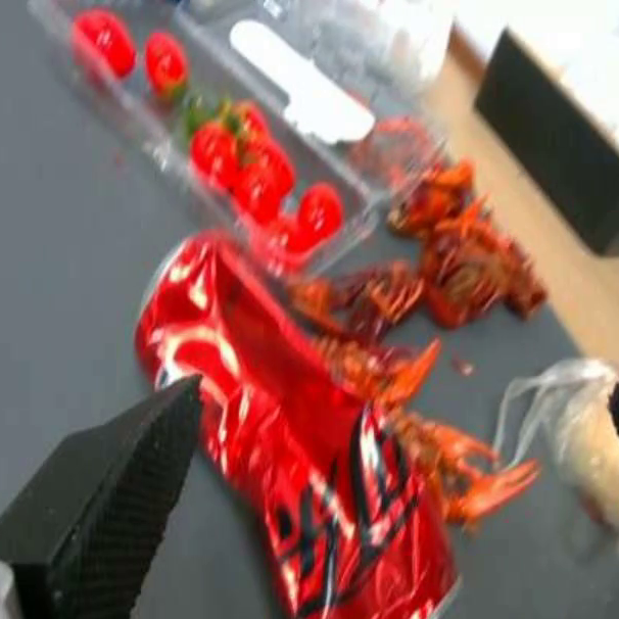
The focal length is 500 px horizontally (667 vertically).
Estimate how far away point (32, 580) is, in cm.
6.6
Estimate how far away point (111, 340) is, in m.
0.214
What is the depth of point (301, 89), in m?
0.373
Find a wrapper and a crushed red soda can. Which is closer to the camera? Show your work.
Wrapper: pixel (571, 401), depth ≈ 30.4 cm
Crushed red soda can: pixel (356, 539), depth ≈ 16.0 cm
Comparison: 16.0 < 30.4
Closer to the camera: crushed red soda can
